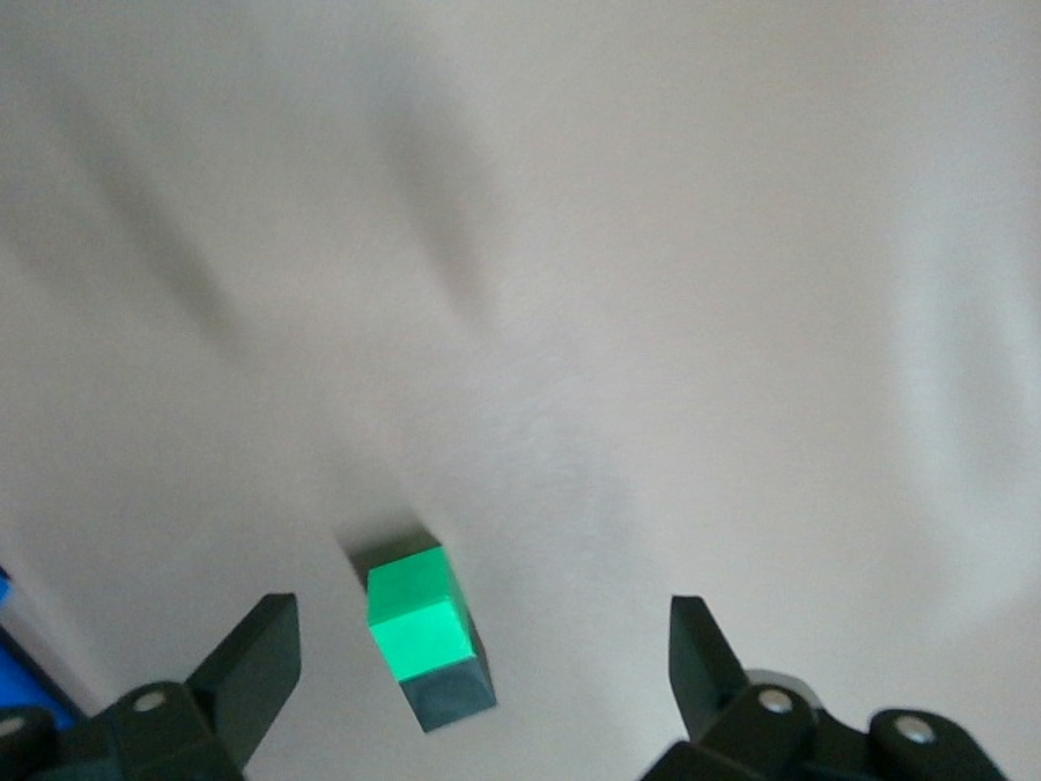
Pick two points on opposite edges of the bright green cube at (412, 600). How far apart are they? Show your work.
Actual span ≈ 4.4 cm
Endpoints: (398, 560), (435, 667)
Apparent span = √((435 − 398)² + (667 − 560)²) = 113 px
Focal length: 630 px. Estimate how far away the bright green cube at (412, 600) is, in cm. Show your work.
Depth = focal length × actual span / apparent span = 630 × 4.4 / 113 = 24.5 cm
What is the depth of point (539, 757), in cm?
32.9
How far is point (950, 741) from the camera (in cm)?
9.3
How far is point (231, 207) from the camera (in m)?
0.20
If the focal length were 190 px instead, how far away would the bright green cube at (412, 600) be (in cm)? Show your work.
Depth = focal length × actual span / apparent span = 190 × 4.4 / 113 = 7.4 cm
